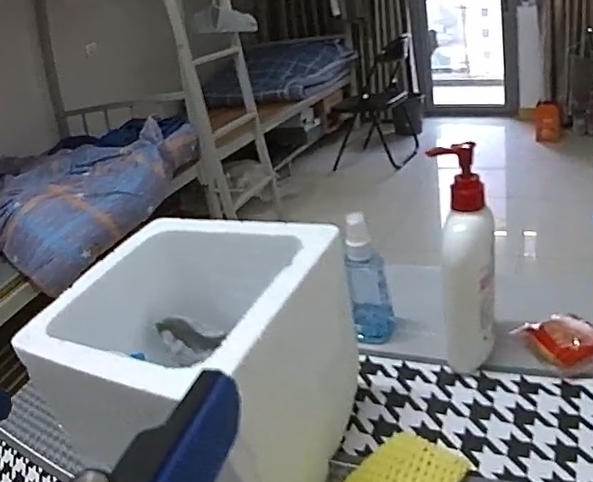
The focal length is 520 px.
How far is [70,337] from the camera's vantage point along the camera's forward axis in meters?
0.341

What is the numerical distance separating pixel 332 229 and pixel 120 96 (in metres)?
2.993

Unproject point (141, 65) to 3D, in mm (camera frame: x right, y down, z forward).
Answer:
(-1040, -1098, 3127)

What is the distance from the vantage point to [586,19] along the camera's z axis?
9.678 ft

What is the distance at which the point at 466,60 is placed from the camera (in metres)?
3.715

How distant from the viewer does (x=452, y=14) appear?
359.3 cm

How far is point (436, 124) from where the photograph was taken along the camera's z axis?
3767mm

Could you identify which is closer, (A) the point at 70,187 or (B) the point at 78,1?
(A) the point at 70,187

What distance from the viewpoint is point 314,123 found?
342.3 cm

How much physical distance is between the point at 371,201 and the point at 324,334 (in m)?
2.384

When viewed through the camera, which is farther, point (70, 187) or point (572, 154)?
point (572, 154)

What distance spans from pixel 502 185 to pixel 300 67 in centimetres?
161.9

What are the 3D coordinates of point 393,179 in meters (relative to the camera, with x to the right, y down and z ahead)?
(0.542, -0.344, 2.882)

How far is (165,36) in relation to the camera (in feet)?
10.766

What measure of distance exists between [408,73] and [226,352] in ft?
11.782

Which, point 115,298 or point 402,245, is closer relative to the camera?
point 115,298

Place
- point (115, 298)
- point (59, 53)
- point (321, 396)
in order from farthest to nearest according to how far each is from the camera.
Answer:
point (59, 53)
point (115, 298)
point (321, 396)

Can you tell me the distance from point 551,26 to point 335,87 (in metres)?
1.591

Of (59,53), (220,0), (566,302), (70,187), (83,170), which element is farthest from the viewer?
(59,53)

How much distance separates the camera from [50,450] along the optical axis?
44.0 cm

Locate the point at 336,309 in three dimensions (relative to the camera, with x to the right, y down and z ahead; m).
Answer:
(0.027, 0.048, 0.366)

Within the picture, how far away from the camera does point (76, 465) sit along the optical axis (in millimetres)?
419

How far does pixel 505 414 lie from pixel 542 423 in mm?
32
